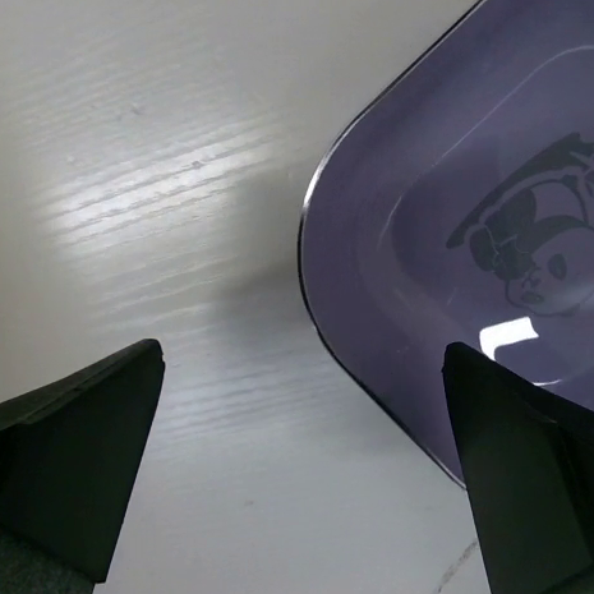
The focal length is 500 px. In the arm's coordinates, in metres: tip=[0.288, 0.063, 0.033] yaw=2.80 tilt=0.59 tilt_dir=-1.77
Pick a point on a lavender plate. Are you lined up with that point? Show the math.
Lavender plate: pixel (540, 243)
Where the gripper would land: (310, 323)
Gap right in the image ≈ 0.073 m
Gap up in the image ≈ 0.029 m
Image right, in the arm's axes = (cos(yaw), sin(yaw)) = (cos(2.80), sin(2.80)) = (-0.942, 0.335)
Image up, in the arm's axes = (-sin(yaw), cos(yaw)) = (-0.335, -0.942)
Move = gap right · image right + gap up · image up = 0.073 · (-0.942, 0.335) + 0.029 · (-0.335, -0.942) = (-0.078, -0.003) m
Target = tip + move = (0.288, 0.063) + (-0.078, -0.003) = (0.210, 0.060) m
Distance to move = √((-0.078)² + (-0.003)²) = 0.078 m
Lined up (within 0.02 m)? 0.078 ≥ 0.02, so no
